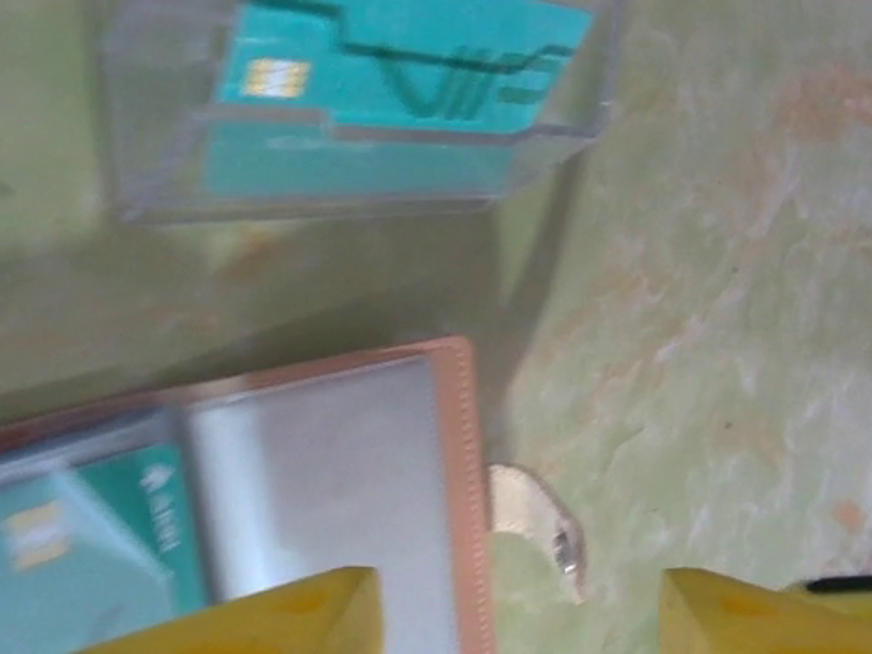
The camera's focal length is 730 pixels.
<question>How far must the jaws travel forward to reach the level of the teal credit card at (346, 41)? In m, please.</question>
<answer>Counting only the direction the gripper points, the teal credit card at (346, 41) is ahead of the jaw tips by 0.082 meters.</answer>
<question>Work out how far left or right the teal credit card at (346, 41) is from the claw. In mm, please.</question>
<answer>The TCP must translate sideways to align with the teal credit card at (346, 41), by 35 millimeters left.</answer>
